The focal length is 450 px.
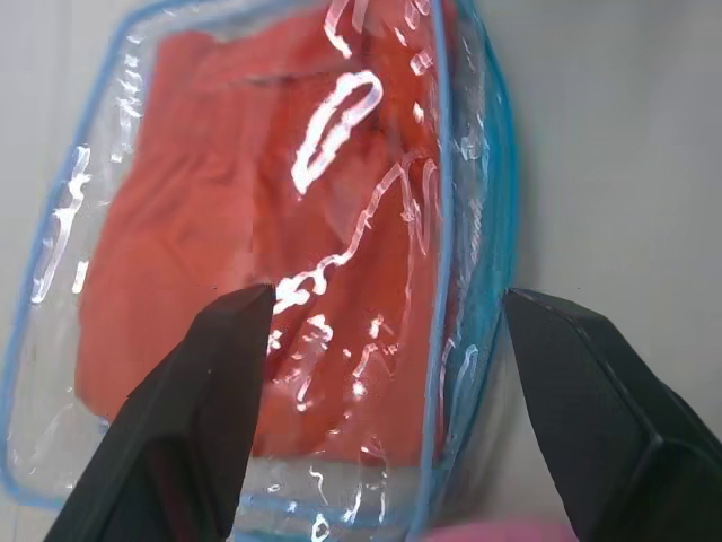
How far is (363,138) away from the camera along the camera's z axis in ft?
0.56

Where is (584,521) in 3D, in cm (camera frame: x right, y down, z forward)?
(3.5, 3.9, 6.9)

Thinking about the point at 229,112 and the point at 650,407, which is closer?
the point at 650,407

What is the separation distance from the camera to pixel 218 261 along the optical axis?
180mm

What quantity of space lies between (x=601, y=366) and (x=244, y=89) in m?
0.18

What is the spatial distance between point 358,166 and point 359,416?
0.09 metres

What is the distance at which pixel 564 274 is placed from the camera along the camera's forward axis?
0.15 metres

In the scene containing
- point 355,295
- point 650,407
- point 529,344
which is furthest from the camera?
point 355,295

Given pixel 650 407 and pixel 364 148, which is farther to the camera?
pixel 364 148

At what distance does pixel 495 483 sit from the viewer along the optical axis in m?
0.14

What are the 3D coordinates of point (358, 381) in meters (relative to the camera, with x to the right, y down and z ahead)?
(-0.001, 0.035, 0.146)

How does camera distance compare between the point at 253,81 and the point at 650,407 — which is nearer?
the point at 650,407

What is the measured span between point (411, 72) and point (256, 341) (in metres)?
0.12

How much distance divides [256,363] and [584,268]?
0.11 meters

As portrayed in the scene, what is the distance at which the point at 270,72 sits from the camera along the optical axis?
19.2 centimetres

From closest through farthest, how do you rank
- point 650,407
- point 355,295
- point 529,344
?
point 650,407 < point 529,344 < point 355,295

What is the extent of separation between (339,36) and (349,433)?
0.15 metres

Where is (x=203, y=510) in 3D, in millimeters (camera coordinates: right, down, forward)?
(-23, 35, 64)

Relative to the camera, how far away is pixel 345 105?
174 millimetres

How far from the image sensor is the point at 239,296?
89 millimetres

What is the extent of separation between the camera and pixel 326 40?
180mm

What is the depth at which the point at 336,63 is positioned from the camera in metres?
0.18

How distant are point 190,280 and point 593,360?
0.510 feet
